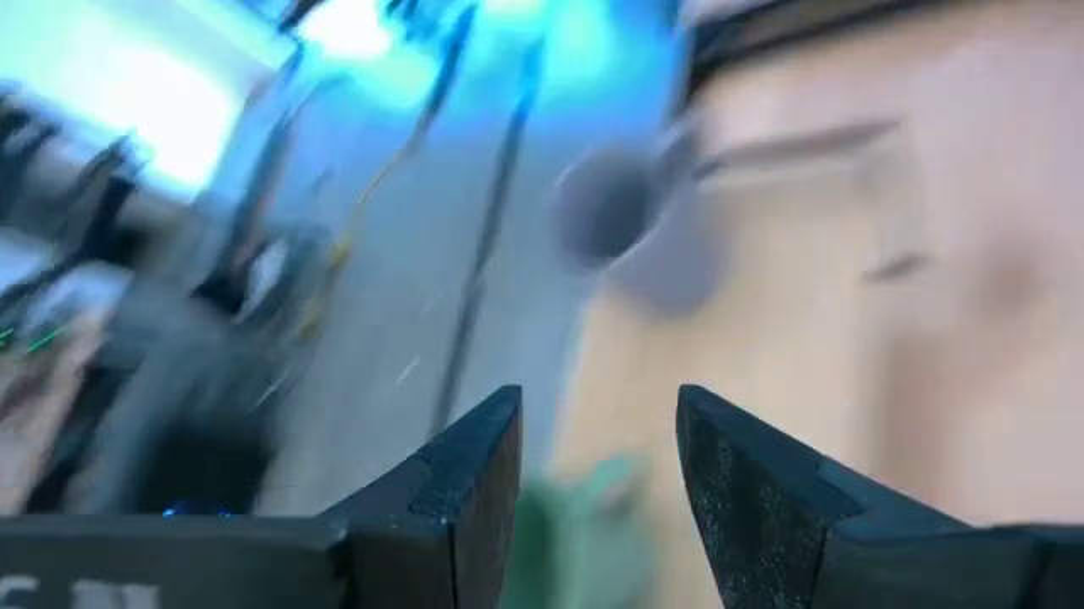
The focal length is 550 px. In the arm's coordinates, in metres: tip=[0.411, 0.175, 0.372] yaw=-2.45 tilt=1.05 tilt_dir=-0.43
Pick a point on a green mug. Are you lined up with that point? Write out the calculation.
Green mug: pixel (568, 506)
Spot straight below the gripper: (901, 569)
Gap right in the picture ≈ -0.168 m
Gap up in the picture ≈ 0.039 m
Picture right, in the arm's axes = (cos(yaw), sin(yaw)) = (cos(-2.45), sin(-2.45)) = (-0.770, -0.638)
Picture up, in the arm's axes = (-sin(yaw), cos(yaw)) = (0.638, -0.770)
Move = gap right · picture right + gap up · picture up = -0.168 · (-0.770, -0.638) + 0.039 · (0.638, -0.770) = (0.154, 0.077) m
Goal = tip + move = (0.411, 0.175) + (0.154, 0.077) = (0.565, 0.252) m
Length of the move = √(0.154² + 0.077²) = 0.172 m
Lined up (within 0.02 m)? 0.172 ≥ 0.02, so no
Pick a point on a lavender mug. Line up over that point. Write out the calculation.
Lavender mug: pixel (619, 213)
Spot straight below the gripper: (901, 569)
Gap right in the picture ≈ -0.095 m
Gap up in the picture ≈ 0.241 m
Picture right, in the arm's axes = (cos(yaw), sin(yaw)) = (cos(-2.45), sin(-2.45)) = (-0.770, -0.638)
Picture up, in the arm's axes = (-sin(yaw), cos(yaw)) = (0.638, -0.770)
Move = gap right · picture right + gap up · picture up = -0.095 · (-0.770, -0.638) + 0.241 · (0.638, -0.770) = (0.227, -0.125) m
Goal = tip + move = (0.411, 0.175) + (0.227, -0.125) = (0.638, 0.050) m
Length of the move = √(0.227² + (-0.125)²) = 0.259 m
Lined up before moving (within 0.02 m)? 0.259 ≥ 0.02, so no
